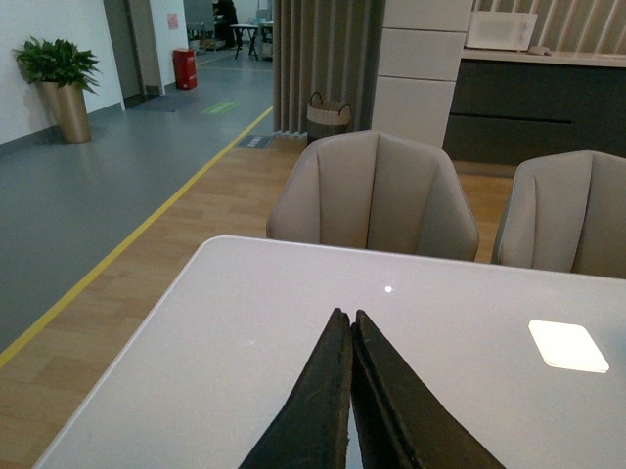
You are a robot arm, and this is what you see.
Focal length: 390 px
1. nearer the camera? the point at (x=437, y=249) or the point at (x=108, y=381)
The point at (x=108, y=381).
2. What's the distance to the point at (x=533, y=204) from the camera position, in inches? Roughly is fine.
About 33 inches.
3. If I'm looking through this camera, how far away is the point at (x=531, y=417), in inches? Roughly is fine.
About 19 inches.
4. the depth at the point at (x=214, y=268), in inches? Roughly is fine.
About 29 inches.
5. Is the point at (x=460, y=250) in front of the point at (x=201, y=304), as seen from the camera? Return a boolean.
False
